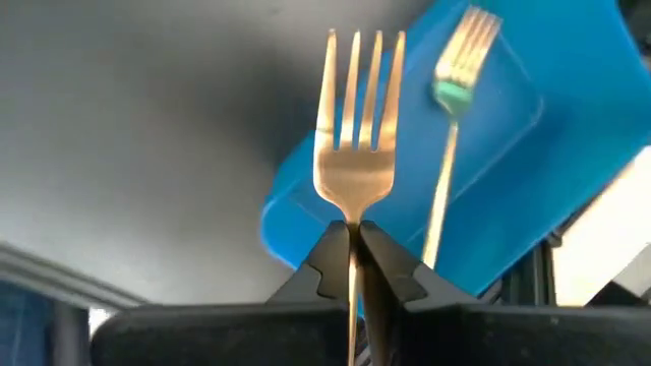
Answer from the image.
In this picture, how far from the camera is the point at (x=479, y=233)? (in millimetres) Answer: 214
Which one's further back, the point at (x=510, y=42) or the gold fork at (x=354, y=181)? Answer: point at (x=510, y=42)
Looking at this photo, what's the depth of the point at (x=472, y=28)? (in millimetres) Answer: 199
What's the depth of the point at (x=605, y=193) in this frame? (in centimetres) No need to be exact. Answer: 27
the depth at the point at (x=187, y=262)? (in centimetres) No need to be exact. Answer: 24
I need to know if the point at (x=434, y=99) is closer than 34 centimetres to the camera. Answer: yes
